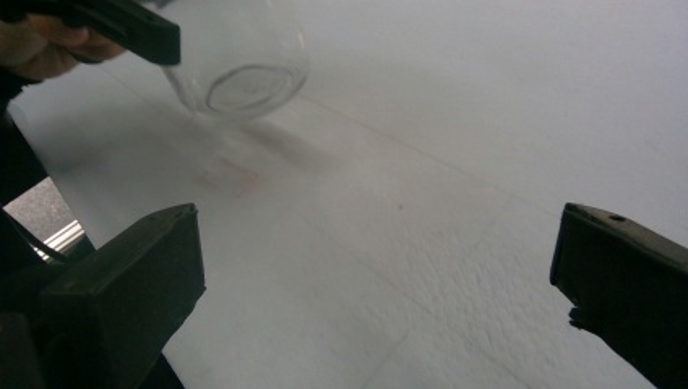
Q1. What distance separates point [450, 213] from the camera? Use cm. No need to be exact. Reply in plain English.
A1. It's 22 cm away.

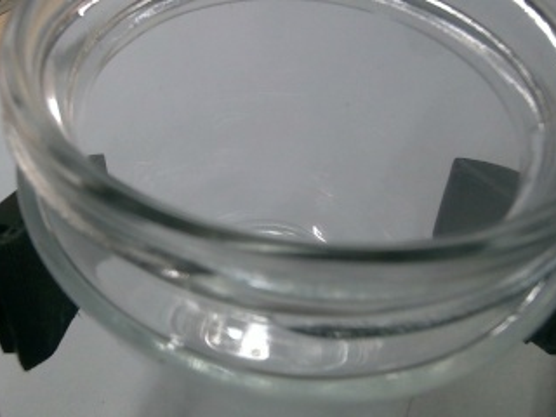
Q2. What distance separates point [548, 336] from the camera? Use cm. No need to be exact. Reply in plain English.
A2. It's 8 cm away.

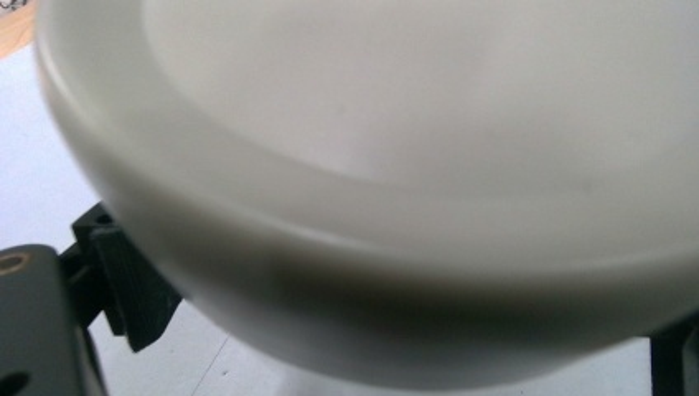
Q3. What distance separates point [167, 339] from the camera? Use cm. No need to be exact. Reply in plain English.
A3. It's 18 cm away.

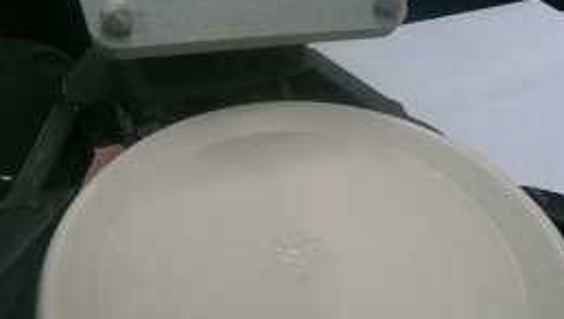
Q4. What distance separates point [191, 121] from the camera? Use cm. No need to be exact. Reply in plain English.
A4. It's 9 cm away.

